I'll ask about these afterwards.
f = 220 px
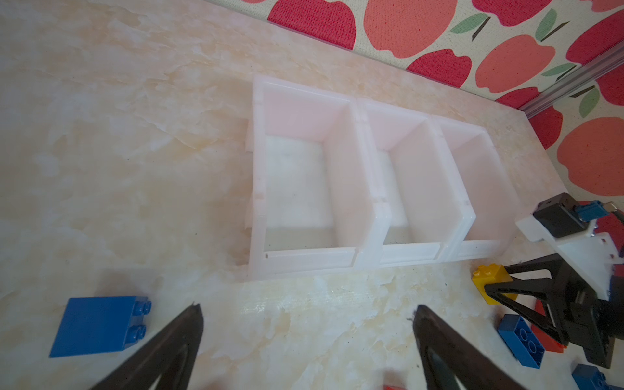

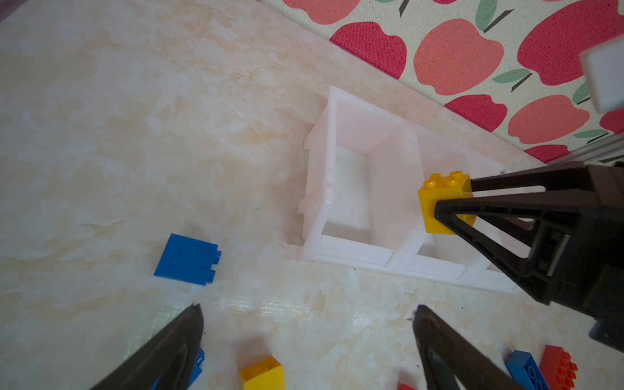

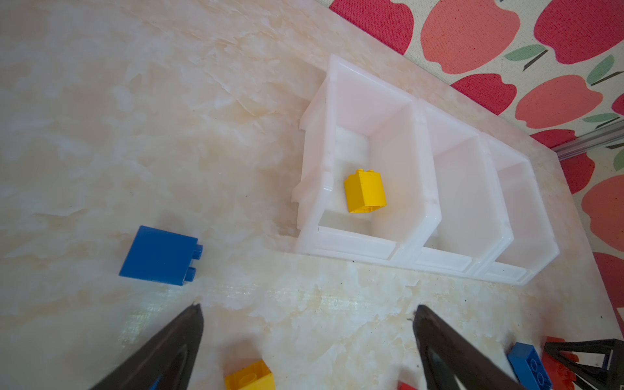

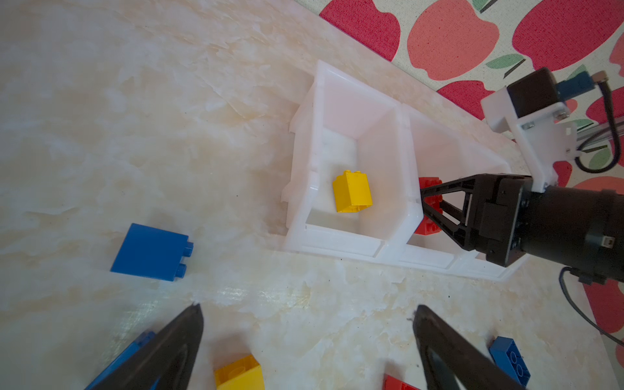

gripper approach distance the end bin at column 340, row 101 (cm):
22
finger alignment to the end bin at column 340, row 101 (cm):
right 4 and up 6
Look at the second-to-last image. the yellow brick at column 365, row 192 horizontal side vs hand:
right
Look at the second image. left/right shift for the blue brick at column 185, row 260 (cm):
left 10
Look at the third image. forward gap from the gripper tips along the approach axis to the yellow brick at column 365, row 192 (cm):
16
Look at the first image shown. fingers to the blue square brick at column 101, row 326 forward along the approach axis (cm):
3
